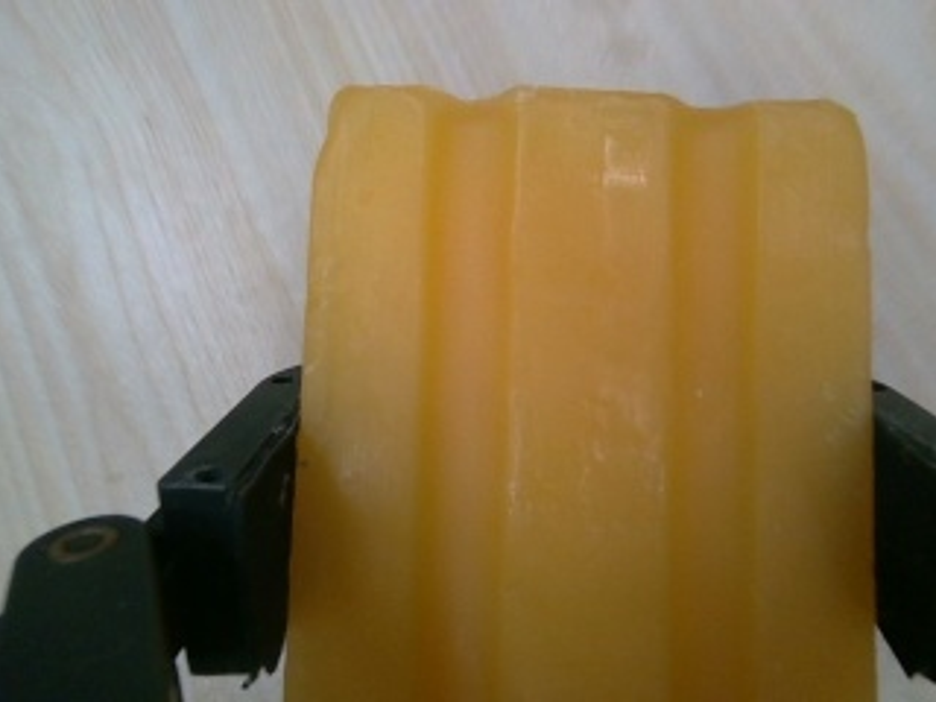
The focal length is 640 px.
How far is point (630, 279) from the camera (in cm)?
7.6
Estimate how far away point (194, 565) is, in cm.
6.5
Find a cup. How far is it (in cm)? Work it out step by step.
Position in the image: (586, 220)
Opposite edges: (302, 393), (870, 393)
Size in the image = 870 - 302 = 568 px
True size: about 6.9 cm
Depth = focal length * true size / size in the image = 640 * 6.9 / 568 = 7.8 cm
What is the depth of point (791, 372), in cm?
7.6
